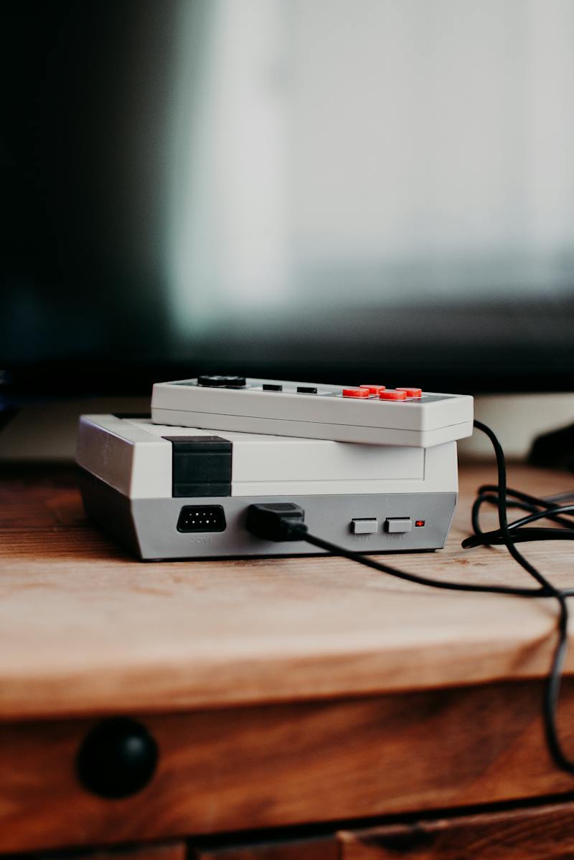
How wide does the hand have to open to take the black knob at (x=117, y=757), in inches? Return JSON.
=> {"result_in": 1.1}
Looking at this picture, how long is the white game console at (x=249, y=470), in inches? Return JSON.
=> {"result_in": 6.2}
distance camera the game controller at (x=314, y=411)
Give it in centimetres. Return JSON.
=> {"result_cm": 49.8}
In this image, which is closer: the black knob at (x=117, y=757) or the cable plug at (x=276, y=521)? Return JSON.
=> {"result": "black knob"}
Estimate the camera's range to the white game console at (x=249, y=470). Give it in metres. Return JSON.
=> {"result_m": 0.479}
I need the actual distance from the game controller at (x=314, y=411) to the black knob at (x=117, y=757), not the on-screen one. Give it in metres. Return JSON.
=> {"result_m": 0.175}
